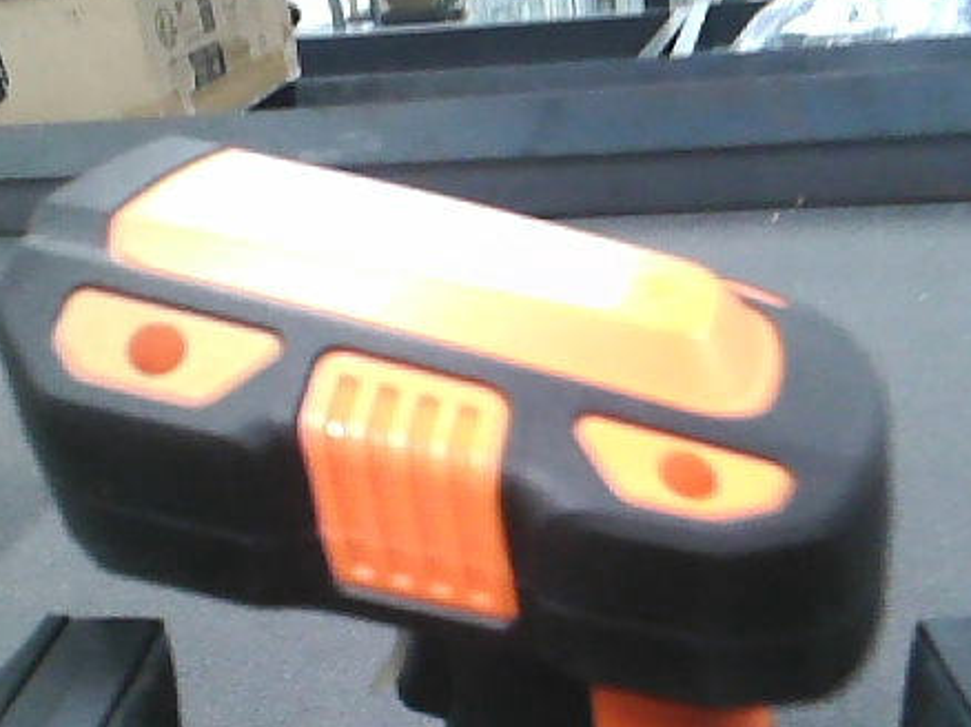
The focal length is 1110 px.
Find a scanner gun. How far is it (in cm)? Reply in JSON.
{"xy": [446, 453], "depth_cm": 11.7}
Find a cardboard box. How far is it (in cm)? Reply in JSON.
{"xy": [189, 18], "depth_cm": 80.1}
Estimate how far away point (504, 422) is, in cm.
12.0
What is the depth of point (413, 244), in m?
0.137
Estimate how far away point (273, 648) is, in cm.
35.2
